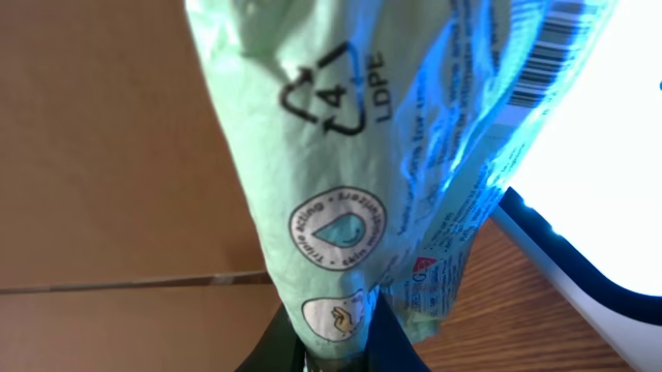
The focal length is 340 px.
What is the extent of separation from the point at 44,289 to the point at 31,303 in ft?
0.16

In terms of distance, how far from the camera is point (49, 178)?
26.4cm

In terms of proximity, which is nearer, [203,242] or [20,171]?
[20,171]

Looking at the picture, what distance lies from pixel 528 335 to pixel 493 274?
3.4 centimetres

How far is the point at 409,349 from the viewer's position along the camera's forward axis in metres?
0.06

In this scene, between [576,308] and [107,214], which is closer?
[576,308]

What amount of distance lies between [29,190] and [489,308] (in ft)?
1.18

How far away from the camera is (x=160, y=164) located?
27.5 cm

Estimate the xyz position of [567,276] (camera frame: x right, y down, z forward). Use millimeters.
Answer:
(58, 22, 82)

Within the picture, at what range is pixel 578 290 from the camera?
8.1cm

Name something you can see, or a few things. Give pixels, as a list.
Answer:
- lit scanner window (610, 155)
- green packet (341, 155)

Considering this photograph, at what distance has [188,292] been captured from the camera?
741 millimetres

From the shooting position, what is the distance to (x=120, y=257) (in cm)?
47.0

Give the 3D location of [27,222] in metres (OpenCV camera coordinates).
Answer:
(-0.305, 0.036, 0.333)

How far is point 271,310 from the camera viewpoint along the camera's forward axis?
78.2 cm

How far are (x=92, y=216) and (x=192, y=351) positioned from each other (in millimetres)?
478

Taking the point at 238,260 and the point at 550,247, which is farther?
the point at 238,260

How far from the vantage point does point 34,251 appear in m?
0.40
